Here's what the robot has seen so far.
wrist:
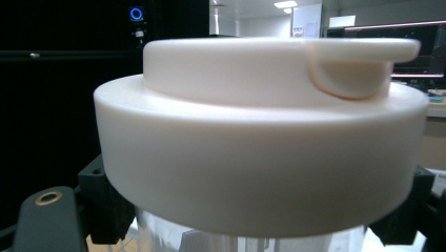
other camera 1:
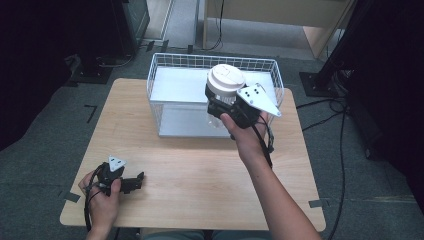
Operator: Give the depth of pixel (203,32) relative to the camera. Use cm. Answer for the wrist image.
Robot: 128.7 centimeters.
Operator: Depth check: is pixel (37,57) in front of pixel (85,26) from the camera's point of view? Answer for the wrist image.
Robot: Yes.
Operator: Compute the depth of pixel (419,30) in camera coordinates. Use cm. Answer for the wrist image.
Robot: 149.1 centimeters.
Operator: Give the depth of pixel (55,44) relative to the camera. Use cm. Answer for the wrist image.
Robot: 93.8 centimeters.
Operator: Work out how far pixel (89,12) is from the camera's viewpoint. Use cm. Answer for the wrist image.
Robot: 106.1 centimeters.
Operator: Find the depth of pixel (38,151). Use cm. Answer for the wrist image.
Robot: 92.7 centimeters.
